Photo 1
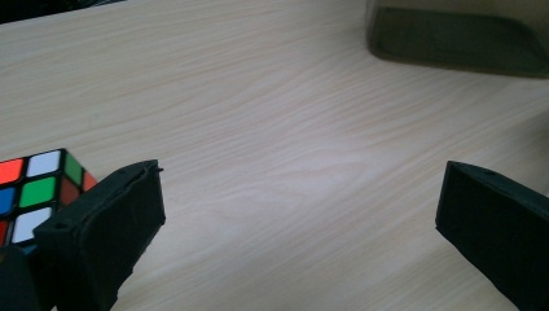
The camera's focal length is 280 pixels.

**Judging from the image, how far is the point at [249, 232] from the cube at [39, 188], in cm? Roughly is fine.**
12 centimeters

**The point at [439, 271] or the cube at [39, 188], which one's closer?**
the cube at [39, 188]

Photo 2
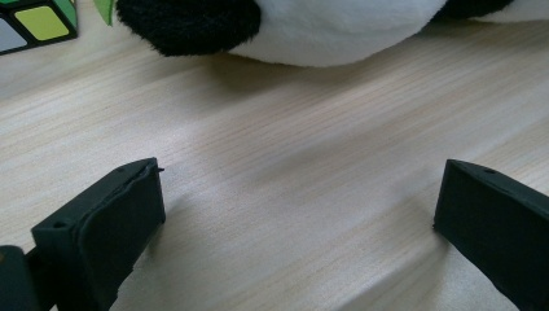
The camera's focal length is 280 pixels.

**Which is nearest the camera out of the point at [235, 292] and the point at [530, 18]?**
the point at [235, 292]

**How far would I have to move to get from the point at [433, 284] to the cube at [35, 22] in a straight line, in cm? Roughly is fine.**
19 centimeters

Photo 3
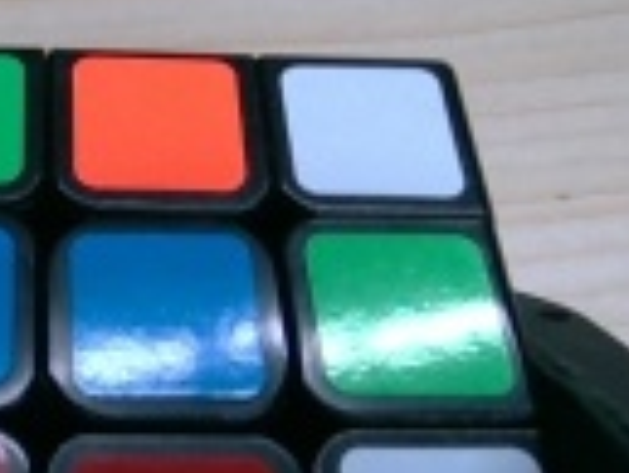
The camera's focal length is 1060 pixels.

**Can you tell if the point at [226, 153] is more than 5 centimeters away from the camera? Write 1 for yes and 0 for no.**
1

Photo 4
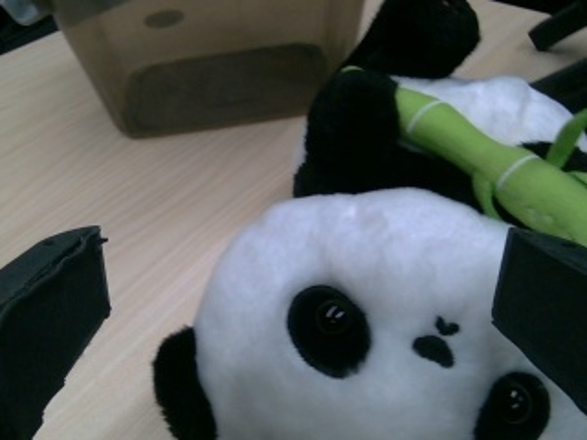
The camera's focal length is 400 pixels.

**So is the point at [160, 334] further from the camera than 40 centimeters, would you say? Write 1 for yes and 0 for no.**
0

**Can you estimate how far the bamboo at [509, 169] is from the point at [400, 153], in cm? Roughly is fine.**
4 centimeters

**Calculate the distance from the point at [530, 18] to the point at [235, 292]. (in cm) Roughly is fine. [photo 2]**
16 centimeters

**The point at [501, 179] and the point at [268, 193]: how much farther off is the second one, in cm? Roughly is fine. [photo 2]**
3 centimeters

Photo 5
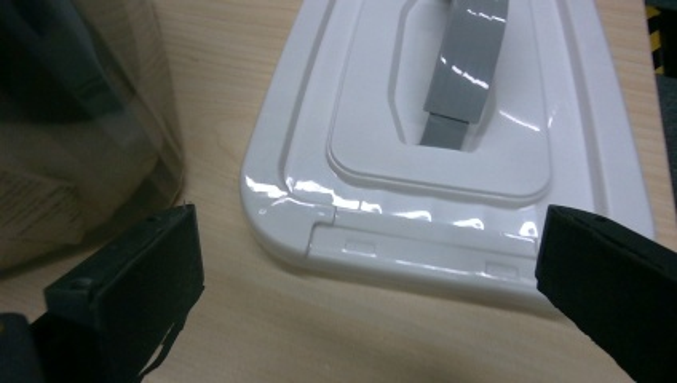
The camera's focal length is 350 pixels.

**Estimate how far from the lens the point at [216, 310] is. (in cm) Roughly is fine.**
14 centimeters

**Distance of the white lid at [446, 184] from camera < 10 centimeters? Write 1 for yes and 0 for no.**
0

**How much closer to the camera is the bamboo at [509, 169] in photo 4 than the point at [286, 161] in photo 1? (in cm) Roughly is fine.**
8 centimeters

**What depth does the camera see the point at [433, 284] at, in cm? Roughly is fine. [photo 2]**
9 centimeters

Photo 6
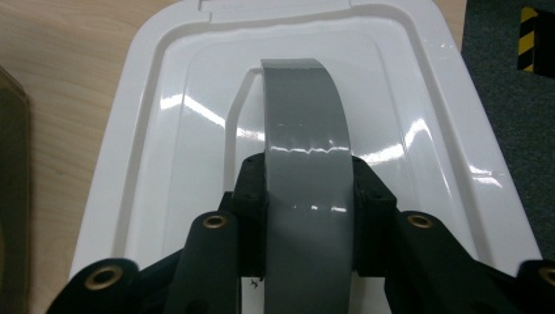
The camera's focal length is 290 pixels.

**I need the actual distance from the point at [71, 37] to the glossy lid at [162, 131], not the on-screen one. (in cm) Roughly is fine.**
15 centimeters

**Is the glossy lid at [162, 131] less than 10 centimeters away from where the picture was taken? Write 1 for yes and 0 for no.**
0

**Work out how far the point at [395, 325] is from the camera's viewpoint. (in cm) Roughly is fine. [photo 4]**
12 centimeters

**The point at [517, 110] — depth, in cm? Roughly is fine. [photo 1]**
26 centimeters

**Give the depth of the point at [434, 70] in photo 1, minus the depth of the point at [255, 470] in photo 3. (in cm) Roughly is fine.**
22 centimeters

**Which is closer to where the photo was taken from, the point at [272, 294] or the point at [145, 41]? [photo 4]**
the point at [272, 294]

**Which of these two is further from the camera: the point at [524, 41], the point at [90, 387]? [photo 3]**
the point at [524, 41]

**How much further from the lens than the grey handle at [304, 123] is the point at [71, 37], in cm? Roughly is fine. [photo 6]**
16 centimeters

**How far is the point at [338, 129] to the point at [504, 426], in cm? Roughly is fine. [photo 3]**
3 centimeters

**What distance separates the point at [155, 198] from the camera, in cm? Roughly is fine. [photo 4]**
28 centimeters

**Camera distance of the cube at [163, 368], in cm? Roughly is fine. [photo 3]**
7 centimeters

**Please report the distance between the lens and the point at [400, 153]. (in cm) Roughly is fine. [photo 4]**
17 centimeters

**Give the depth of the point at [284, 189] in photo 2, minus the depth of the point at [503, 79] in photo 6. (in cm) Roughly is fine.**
-90 centimeters

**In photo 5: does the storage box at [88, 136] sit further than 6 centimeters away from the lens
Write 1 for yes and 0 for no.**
1

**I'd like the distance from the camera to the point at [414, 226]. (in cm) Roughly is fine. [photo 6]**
7 centimeters

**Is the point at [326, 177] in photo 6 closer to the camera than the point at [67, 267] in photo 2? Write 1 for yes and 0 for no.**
0

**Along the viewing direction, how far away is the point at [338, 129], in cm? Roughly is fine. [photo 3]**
9 centimeters

